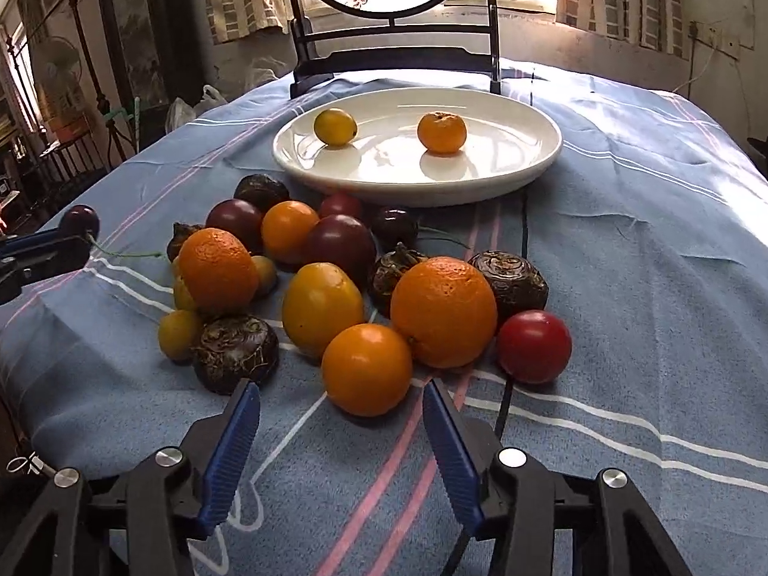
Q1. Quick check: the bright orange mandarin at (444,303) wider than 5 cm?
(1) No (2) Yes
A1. (1) No

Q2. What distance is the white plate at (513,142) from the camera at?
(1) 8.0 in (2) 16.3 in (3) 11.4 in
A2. (3) 11.4 in

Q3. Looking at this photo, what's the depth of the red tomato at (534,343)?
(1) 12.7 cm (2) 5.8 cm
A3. (1) 12.7 cm

